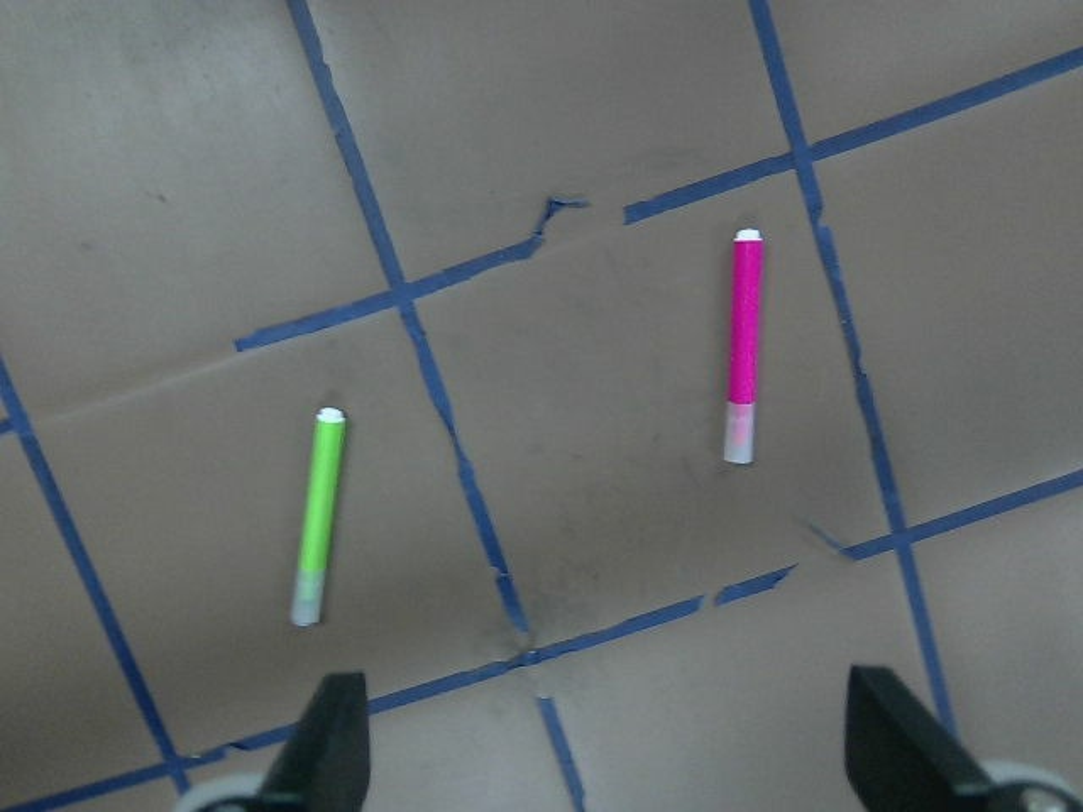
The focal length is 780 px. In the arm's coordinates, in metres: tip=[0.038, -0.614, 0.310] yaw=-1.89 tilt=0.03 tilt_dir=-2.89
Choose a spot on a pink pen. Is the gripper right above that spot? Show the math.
Pink pen: pixel (747, 244)
Going straight down, the gripper lands at: (557, 442)
Error right in the picture ≈ 0.107 m
Error up in the picture ≈ 0.112 m
Picture right, in the arm's axes = (cos(yaw), sin(yaw)) = (cos(-1.89), sin(-1.89)) = (-0.314, -0.949)
Picture up, in the arm's axes = (-sin(yaw), cos(yaw)) = (0.949, -0.314)
Move = error right * picture right + error up * picture up = 0.107 * (-0.314, -0.949) + 0.112 * (0.949, -0.314) = (0.073, -0.137) m
New position = tip + move = (0.038, -0.614) + (0.073, -0.137) = (0.111, -0.751) m
Length of the move = sqrt(0.073^2 + (-0.137)^2) = 0.155 m
Lined up (within 0.02 m)? 0.155 >= 0.02, so no
